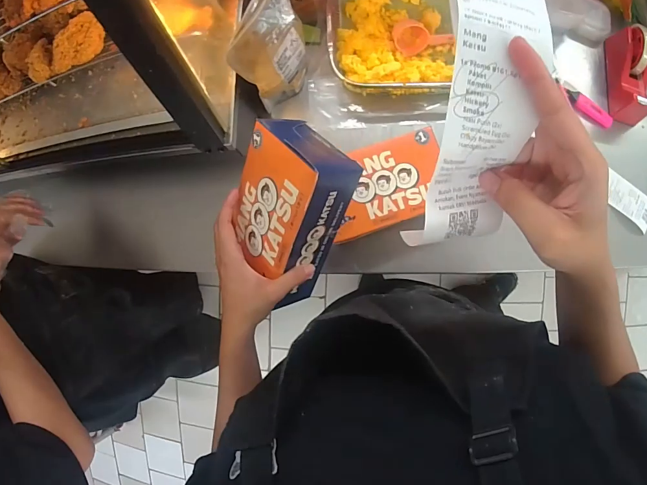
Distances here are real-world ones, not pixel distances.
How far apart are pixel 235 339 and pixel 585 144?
1.186 feet

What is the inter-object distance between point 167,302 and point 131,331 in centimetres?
17.9

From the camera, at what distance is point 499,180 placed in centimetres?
21.1

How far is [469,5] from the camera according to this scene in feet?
0.559

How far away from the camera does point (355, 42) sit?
0.550m

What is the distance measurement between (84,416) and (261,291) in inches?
17.41

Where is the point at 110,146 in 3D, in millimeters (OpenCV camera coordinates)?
(-305, -136, 500)

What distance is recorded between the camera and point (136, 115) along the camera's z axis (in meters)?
0.491

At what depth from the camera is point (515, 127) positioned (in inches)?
7.43

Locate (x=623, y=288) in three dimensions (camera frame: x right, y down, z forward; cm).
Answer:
(112.4, 17.9, 118.1)

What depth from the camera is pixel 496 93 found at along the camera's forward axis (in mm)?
180

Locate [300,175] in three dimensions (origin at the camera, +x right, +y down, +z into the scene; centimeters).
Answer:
(-2.1, -6.0, 35.3)

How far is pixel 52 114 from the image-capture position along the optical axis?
509 mm

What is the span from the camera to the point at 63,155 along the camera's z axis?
510mm

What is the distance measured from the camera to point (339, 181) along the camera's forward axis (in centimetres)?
36.6
